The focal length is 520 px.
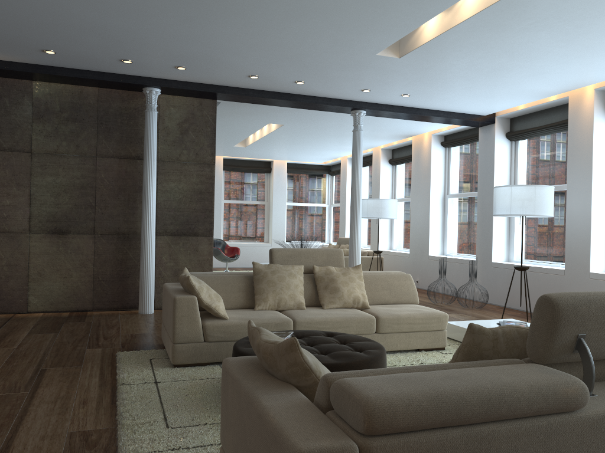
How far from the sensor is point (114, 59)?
19.4 feet

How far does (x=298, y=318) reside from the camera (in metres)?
4.50

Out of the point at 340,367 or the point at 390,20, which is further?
the point at 390,20

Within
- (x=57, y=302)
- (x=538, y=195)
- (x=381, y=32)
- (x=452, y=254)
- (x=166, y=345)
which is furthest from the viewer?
(x=452, y=254)

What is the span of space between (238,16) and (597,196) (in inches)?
197

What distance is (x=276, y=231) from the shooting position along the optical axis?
14.7m

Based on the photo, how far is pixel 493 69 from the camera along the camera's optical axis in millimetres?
5936

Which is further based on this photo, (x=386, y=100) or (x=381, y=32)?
(x=386, y=100)

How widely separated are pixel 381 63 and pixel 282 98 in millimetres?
1764

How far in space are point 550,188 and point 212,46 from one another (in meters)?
4.21

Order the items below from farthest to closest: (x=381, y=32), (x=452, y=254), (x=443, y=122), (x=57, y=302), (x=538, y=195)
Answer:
(x=452, y=254) → (x=443, y=122) → (x=57, y=302) → (x=538, y=195) → (x=381, y=32)

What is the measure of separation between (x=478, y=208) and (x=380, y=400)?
779 cm

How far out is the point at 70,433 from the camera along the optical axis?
2.87 m

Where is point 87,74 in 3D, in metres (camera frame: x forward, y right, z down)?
(6.33, -2.60, -1.84)

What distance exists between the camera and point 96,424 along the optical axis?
3000 millimetres

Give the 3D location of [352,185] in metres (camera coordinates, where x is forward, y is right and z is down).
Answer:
(7.73, 0.74, -0.61)

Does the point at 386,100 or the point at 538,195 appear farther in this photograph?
the point at 386,100

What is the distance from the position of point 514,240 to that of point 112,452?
23.7ft

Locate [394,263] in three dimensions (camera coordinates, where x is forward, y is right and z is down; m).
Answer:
(11.24, 1.98, 0.79)

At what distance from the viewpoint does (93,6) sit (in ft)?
14.6

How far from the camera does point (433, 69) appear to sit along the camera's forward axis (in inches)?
236

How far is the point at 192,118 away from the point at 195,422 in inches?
197

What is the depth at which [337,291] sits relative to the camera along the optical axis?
4.99 metres
